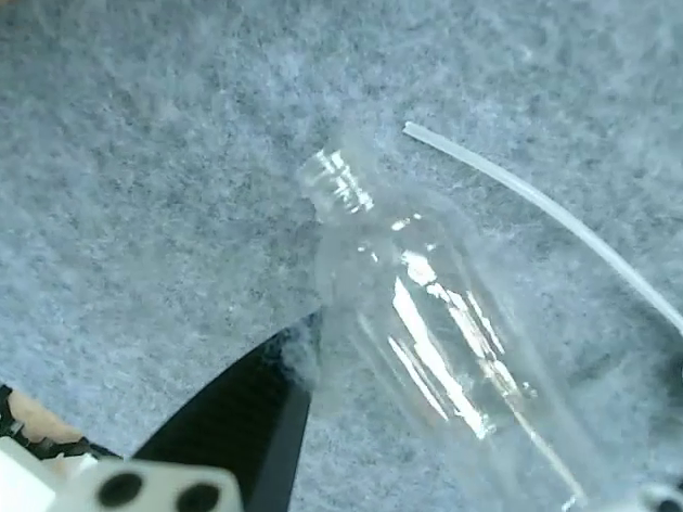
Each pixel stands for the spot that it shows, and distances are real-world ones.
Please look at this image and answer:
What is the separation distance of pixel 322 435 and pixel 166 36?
5.52 inches

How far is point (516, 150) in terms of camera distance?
123mm

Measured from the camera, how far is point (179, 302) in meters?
0.16

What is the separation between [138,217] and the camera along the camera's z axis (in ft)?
0.49

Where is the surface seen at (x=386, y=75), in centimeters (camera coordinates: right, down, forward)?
(1.1, -4.4, 11.9)

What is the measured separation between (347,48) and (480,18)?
3.1cm

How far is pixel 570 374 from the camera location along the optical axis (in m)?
0.15

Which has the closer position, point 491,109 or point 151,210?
point 491,109

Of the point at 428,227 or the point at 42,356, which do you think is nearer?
the point at 428,227

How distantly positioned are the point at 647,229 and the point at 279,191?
9.8 centimetres

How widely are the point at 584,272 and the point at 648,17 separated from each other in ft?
0.21

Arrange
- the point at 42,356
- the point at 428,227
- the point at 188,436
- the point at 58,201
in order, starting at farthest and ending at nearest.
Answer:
the point at 42,356 → the point at 58,201 → the point at 428,227 → the point at 188,436

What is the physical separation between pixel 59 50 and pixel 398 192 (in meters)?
0.10

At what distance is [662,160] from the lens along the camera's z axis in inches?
4.68

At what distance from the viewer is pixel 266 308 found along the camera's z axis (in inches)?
6.22

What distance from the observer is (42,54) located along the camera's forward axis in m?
0.13

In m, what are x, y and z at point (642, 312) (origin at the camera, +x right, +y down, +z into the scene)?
(0.085, 0.016, 0.139)

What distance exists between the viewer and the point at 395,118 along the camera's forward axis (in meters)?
0.12

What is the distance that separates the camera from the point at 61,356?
183 millimetres

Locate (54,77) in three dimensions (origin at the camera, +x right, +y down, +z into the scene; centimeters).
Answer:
(-7.7, -4.8, 13.1)

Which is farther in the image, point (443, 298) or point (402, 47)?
point (443, 298)

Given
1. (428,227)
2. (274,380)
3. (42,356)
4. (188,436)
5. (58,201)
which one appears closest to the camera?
(188,436)

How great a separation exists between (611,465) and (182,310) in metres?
0.15
